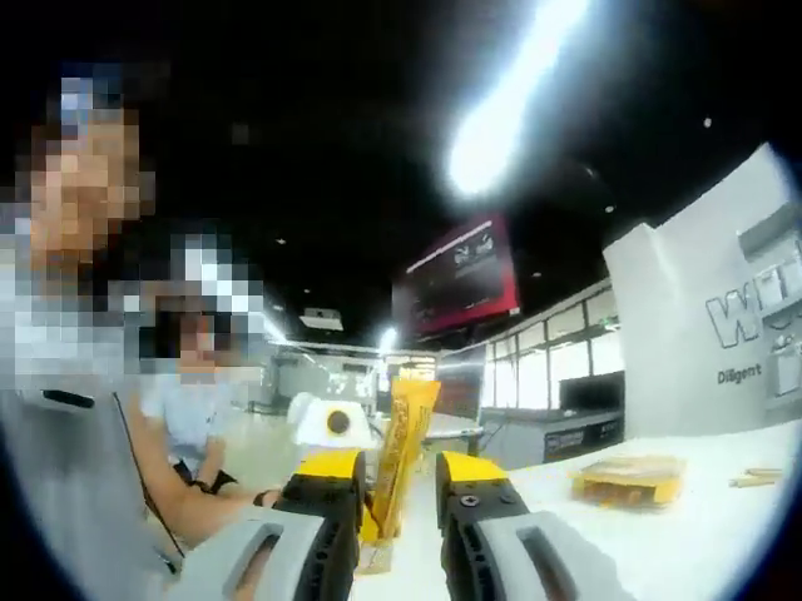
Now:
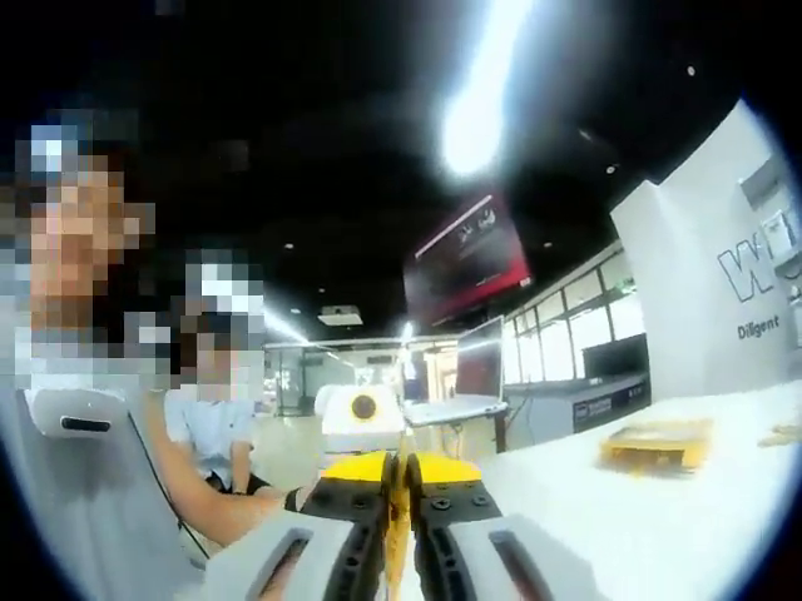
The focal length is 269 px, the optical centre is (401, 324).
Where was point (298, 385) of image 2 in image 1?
[272, 383]
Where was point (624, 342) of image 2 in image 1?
[602, 377]
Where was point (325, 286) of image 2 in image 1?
[310, 287]
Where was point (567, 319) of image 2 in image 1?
[547, 349]
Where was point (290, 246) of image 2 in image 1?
[282, 241]
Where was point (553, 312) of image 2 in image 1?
[533, 341]
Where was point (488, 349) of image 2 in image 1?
[469, 372]
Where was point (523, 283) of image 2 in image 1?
[512, 312]
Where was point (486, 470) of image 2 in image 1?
hidden
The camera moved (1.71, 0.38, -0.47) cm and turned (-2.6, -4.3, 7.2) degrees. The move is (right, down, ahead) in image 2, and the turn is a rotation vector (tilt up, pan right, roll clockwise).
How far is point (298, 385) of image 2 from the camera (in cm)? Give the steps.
Match in image 1: (272, 383)
Lens distortion: too large to triangulate
Depth by eye ≈ 430.3 cm
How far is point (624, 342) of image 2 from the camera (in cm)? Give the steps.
Match in image 1: (602, 377)
Lens distortion: too large to triangulate
Depth by eye ≈ 250.3 cm
